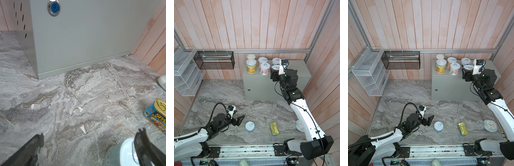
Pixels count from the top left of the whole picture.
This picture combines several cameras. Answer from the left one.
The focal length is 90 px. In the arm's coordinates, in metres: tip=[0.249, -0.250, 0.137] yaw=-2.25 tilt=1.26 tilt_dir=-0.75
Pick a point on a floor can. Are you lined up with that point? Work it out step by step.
Floor can: pixel (120, 152)
Spot straight below the gripper: (70, 162)
Gap right in the image ≈ 0.075 m
Gap up in the image ≈ 0.006 m
Image right, in the arm's axes = (cos(yaw), sin(yaw)) = (cos(-2.25), sin(-2.25)) = (-0.628, -0.778)
Image up, in the arm's axes = (-sin(yaw), cos(yaw)) = (0.778, -0.628)
Move = gap right * image right + gap up * image up = 0.075 * (-0.628, -0.778) + 0.006 * (0.778, -0.628) = (-0.042, -0.062) m
Target = tip + move = (0.249, -0.250) + (-0.042, -0.062) = (0.207, -0.312) m
Distance to move = sqrt((-0.042)^2 + (-0.062)^2) = 0.075 m
Lined up (within 0.02 m)? 0.075 >= 0.02, so no
